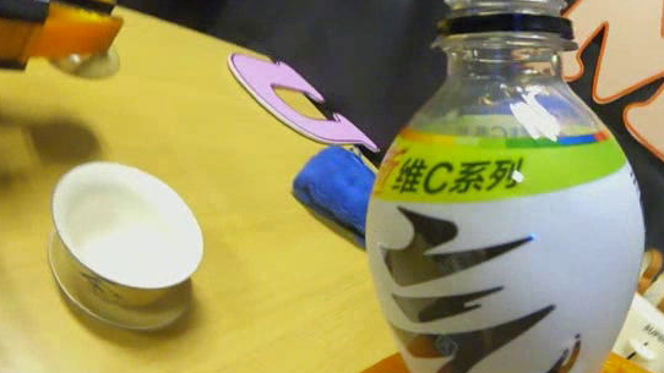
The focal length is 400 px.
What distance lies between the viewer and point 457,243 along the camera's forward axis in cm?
6.1

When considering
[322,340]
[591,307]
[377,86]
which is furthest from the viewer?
[377,86]

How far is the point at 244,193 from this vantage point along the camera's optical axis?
1.459ft

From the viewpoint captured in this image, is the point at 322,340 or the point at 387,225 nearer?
the point at 387,225

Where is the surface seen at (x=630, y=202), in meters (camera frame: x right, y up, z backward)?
(0.055, -0.004, -0.058)

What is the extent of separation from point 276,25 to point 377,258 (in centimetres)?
104.9

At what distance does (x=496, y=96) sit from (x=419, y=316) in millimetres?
50

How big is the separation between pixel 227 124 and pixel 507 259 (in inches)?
22.23

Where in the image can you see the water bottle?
(505, 262)

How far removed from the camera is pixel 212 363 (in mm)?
231

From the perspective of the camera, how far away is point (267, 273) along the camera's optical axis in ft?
1.151

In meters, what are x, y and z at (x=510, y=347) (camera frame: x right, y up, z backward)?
(0.029, -0.034, -0.061)

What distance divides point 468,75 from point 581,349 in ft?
0.226

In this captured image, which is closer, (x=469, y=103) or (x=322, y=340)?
(x=469, y=103)

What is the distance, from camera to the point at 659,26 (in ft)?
1.471

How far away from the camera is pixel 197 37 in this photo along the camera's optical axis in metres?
0.864

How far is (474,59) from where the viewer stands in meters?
0.074

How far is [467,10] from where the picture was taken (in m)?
0.071
